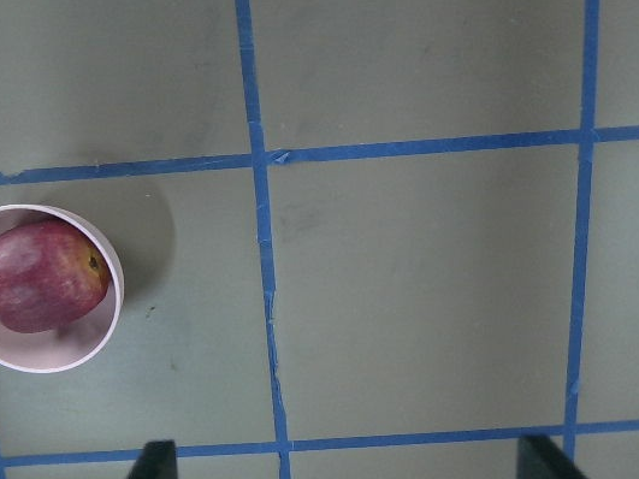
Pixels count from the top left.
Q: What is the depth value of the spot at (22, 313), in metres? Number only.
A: 0.359
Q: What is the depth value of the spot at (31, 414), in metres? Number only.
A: 0.451
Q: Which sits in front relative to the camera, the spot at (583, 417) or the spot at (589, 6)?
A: spot at (589, 6)
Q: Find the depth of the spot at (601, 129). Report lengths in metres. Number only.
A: 0.406
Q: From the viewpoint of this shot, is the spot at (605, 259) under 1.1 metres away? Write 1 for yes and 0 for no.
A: 1
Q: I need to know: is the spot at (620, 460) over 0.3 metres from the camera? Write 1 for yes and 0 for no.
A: 1
